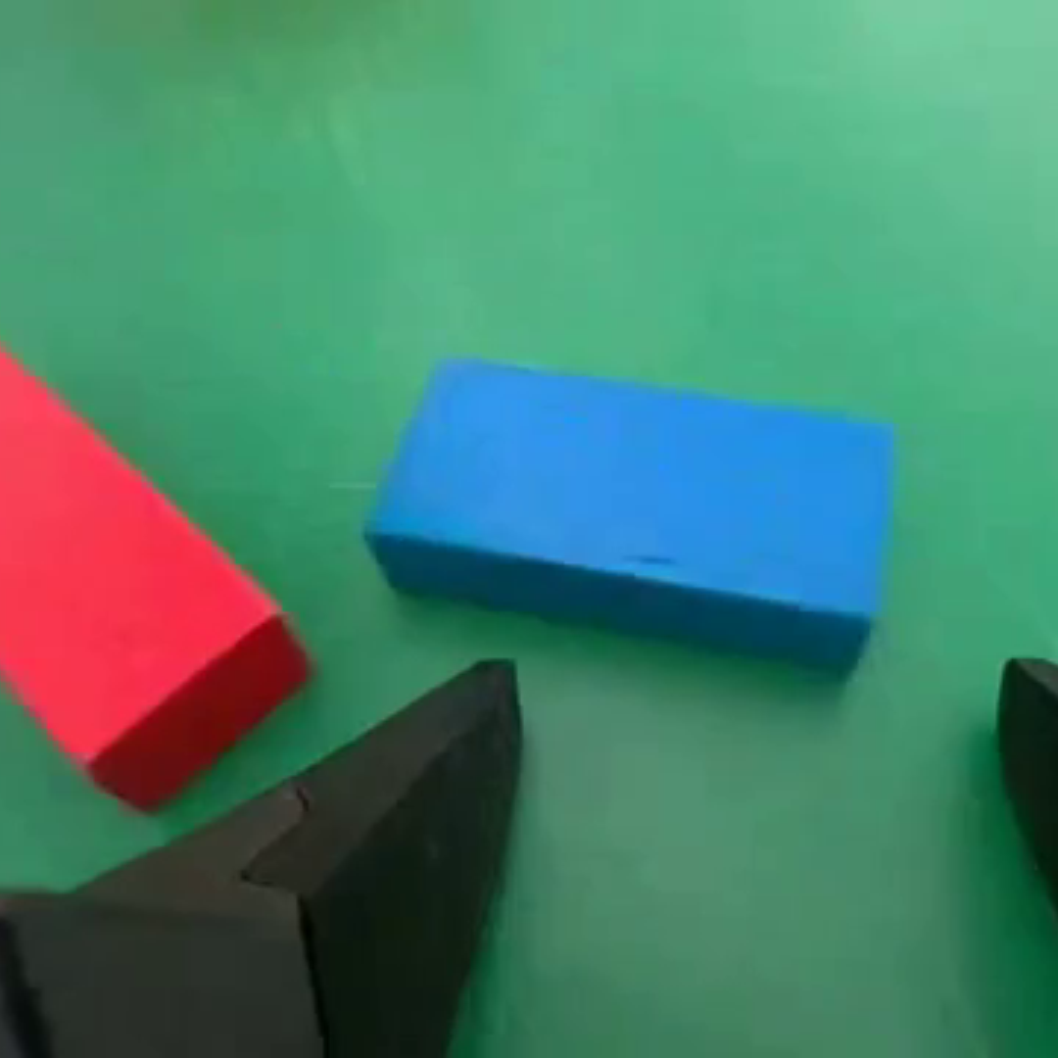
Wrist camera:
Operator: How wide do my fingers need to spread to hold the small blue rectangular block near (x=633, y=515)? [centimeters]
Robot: roughly 3.1 cm
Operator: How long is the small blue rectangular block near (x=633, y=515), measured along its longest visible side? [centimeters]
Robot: roughly 5.9 cm
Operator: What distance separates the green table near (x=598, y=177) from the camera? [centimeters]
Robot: roughly 17.6 cm
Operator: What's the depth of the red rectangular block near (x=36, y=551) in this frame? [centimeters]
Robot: roughly 10.8 cm
